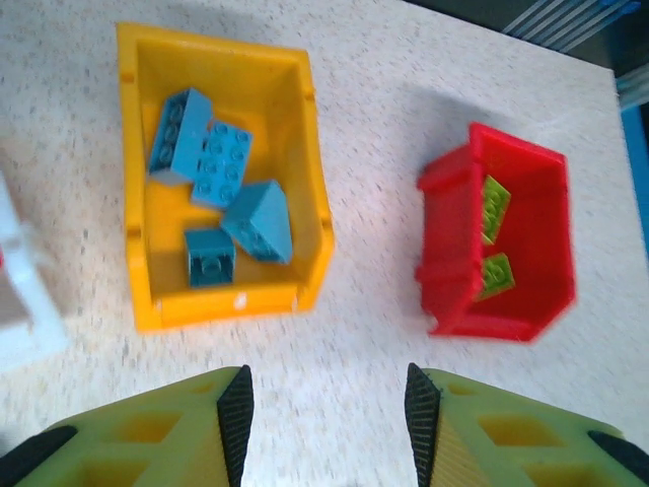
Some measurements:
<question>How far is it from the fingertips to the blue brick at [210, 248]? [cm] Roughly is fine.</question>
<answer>The fingertips are 19 cm from the blue brick at [210, 248].</answer>
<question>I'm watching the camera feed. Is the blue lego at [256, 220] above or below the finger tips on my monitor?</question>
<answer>The blue lego at [256, 220] appears above the finger tips in the picture.</answer>
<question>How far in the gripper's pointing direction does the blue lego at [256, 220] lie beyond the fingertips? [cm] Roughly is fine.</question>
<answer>Close to 18 cm.</answer>
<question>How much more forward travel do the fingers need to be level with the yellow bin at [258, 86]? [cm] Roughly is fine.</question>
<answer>24 cm in the pointing direction.</answer>
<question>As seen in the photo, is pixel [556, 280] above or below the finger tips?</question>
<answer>In the photo, pixel [556, 280] is above the finger tips.</answer>
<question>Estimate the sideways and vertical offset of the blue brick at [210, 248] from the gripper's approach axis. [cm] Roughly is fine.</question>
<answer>The alignment correction needed for the blue brick at [210, 248] in the gripper's frame is 8 cm to the left and 5 cm down.</answer>
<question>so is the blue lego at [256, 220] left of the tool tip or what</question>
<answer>yes</answer>
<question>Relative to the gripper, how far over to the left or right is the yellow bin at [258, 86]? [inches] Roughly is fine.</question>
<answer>My estimate is 2 in to the left.</answer>
